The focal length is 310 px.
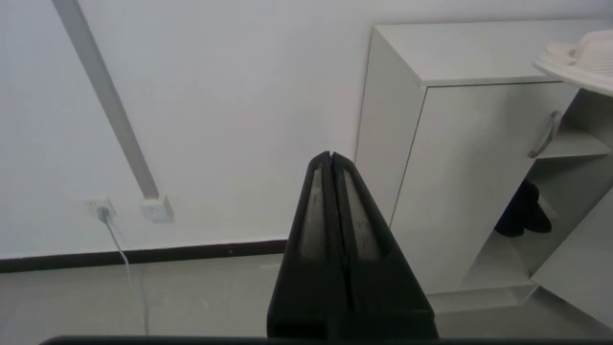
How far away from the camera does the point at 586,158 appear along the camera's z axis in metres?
0.801

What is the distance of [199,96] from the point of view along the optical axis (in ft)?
2.542

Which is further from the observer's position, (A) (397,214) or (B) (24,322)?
(B) (24,322)

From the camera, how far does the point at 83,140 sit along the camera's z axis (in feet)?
2.711

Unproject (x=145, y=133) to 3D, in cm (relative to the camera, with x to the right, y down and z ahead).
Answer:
(-42.5, -11.4, 82.7)

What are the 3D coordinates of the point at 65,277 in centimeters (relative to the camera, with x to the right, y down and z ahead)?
(-87.1, 36.5, 112.9)

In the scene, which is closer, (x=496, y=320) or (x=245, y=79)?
(x=245, y=79)

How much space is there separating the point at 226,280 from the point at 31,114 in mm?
753

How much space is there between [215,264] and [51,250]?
1.863 ft

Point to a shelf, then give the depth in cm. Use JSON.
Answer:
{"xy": [575, 145], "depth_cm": 74.3}

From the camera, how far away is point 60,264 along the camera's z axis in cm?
113.9

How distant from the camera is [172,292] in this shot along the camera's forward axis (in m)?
1.102

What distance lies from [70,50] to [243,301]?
2.859ft

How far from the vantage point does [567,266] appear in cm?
88.9

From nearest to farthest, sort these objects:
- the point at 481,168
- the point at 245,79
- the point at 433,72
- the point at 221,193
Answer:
the point at 433,72 → the point at 481,168 → the point at 245,79 → the point at 221,193

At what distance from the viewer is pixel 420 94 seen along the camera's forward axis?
494 millimetres

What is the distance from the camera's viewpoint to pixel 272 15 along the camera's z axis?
67.5 centimetres

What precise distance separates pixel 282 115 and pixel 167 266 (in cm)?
75.0
